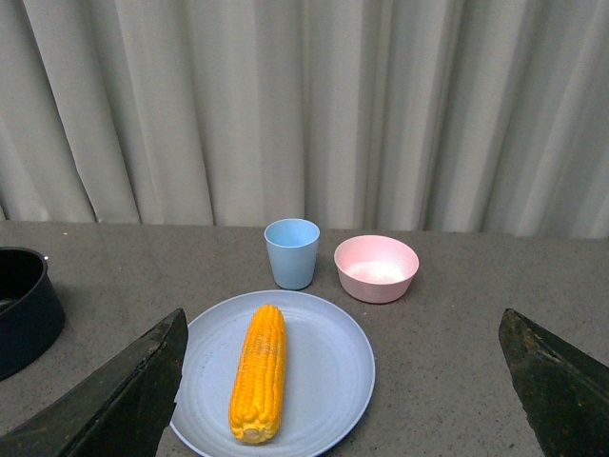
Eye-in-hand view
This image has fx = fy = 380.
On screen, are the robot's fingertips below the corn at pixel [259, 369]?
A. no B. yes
A
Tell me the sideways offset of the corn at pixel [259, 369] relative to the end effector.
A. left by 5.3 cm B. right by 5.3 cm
A
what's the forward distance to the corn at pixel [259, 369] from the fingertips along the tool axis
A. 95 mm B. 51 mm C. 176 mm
C
